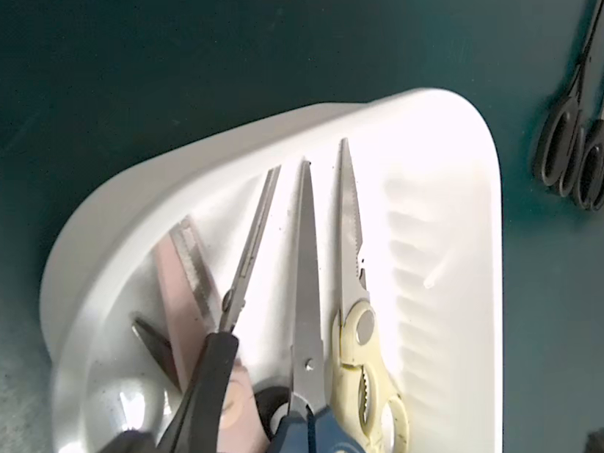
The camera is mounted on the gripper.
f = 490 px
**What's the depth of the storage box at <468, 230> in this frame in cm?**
Roughly 20.3 cm.

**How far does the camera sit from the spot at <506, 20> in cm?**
Roughly 26.7 cm.

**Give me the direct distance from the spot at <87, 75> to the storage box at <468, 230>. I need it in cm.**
Roughly 14.9 cm.

